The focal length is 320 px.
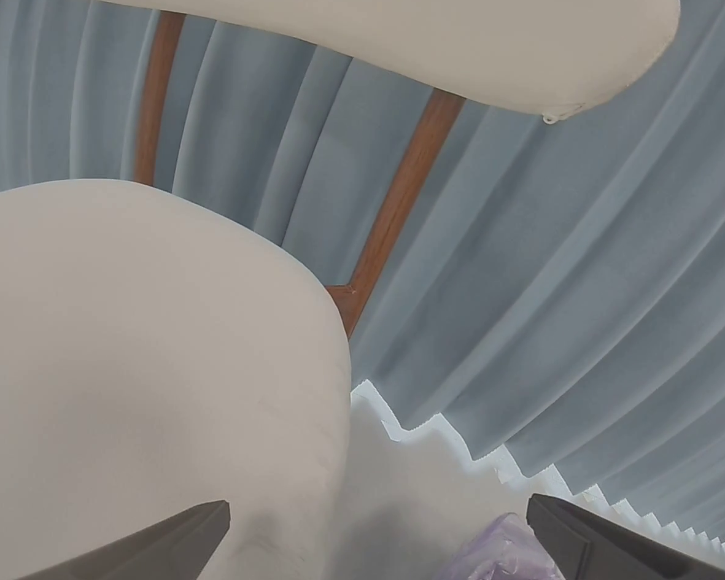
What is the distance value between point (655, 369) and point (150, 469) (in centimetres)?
76.9

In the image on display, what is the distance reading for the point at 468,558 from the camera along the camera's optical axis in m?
0.298

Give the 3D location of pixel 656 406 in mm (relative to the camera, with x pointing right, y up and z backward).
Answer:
(707, -248, -549)

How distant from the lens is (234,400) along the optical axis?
0.496 feet

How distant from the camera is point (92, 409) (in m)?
0.114

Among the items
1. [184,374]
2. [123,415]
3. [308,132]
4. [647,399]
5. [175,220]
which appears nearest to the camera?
[123,415]

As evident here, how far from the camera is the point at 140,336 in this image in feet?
0.513

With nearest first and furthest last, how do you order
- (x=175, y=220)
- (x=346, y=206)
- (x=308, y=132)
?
1. (x=175, y=220)
2. (x=308, y=132)
3. (x=346, y=206)

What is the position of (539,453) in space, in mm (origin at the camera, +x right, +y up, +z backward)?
(444, -393, -653)

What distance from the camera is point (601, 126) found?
1.196 ft

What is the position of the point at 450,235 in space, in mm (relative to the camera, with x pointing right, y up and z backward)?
(139, 89, -499)

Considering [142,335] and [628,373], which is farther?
[628,373]

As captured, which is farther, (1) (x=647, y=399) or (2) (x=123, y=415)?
(1) (x=647, y=399)

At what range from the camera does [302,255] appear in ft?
1.684

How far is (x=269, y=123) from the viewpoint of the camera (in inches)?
18.97

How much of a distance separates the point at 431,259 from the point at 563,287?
0.865 feet

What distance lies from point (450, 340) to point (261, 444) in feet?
1.653

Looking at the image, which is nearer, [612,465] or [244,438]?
[244,438]

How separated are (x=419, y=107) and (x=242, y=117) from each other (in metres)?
0.275

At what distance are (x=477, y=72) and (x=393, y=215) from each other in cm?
14.5

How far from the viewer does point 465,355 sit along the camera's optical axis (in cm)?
56.6

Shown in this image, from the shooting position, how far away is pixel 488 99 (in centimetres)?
18.0

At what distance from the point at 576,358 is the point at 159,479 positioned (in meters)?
0.628
